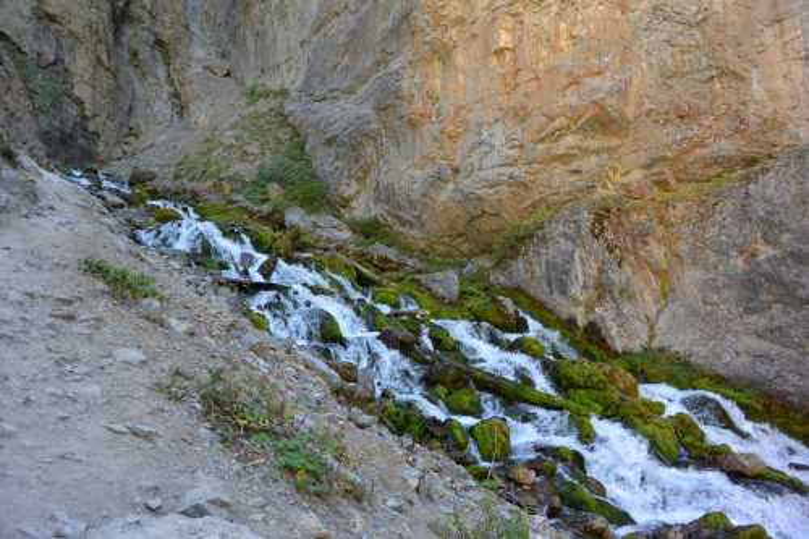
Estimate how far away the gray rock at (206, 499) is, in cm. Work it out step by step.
Endpoints: (179, 502), (233, 502)
Actual size ≈ 30.2 cm
Apparent size = 233 - 179 = 54 px
Focal length ≈ 670 px
Distance from the camera = focal length · actual size / apparent size = 670 · 30.2 / 54 = 374.7 cm
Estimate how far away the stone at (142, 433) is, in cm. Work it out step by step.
Endpoints: (126, 426), (159, 435)
Actual size ≈ 21.6 cm
Apparent size = √((159 - 126)² + (435 - 426)²) = 34 px
Distance from the camera = focal length · actual size / apparent size = 670 · 21.6 / 34 = 425.6 cm
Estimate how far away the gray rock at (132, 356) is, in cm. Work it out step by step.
Endpoints: (112, 353), (147, 358)
Actual size ≈ 28.9 cm
Apparent size = √((147 - 112)² + (358 - 353)²) = 35 px
Distance from the camera = focal length · actual size / apparent size = 670 · 28.9 / 35 = 553.2 cm
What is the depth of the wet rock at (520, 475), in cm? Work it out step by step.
Endpoints: (508, 475), (536, 475)
Actual size ≈ 32.6 cm
Apparent size = 536 - 508 = 28 px
Distance from the camera = focal length · actual size / apparent size = 670 · 32.6 / 28 = 780.1 cm
